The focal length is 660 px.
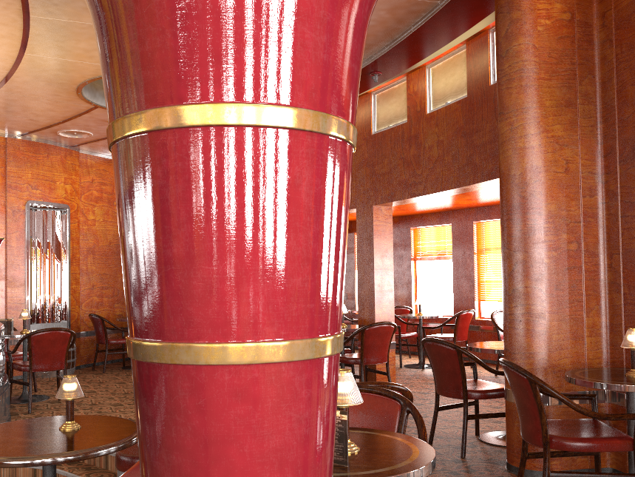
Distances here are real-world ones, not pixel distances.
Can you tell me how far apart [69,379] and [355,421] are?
140 cm

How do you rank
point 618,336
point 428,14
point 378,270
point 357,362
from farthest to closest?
point 378,270, point 357,362, point 428,14, point 618,336

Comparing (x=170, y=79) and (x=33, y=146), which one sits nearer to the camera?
(x=170, y=79)

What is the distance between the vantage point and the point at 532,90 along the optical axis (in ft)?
13.7

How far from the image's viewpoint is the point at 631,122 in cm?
397

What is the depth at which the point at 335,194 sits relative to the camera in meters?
0.69

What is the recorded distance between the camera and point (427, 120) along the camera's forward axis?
6.45 metres

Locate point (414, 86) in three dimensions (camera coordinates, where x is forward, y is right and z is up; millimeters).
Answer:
(6664, 972, 1530)

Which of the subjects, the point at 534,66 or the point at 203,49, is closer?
the point at 203,49

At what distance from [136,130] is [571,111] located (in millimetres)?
4056

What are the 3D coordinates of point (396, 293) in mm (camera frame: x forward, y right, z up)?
(10883, 1309, -920)

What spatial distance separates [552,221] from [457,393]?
1.39 m

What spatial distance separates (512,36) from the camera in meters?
4.26

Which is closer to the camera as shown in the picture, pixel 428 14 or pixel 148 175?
pixel 148 175

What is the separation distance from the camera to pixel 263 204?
2.07 feet

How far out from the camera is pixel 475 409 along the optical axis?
514 centimetres

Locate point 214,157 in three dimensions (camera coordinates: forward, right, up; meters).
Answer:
(0.62, -0.10, 0.08)

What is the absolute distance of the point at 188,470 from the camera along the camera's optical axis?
0.64 m

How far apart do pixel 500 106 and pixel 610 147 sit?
0.72m

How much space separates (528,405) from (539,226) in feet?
4.12

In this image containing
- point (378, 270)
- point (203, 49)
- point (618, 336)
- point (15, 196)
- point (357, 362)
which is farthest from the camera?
point (15, 196)

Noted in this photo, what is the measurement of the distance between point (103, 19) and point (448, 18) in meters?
4.60

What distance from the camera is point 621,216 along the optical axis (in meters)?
4.06
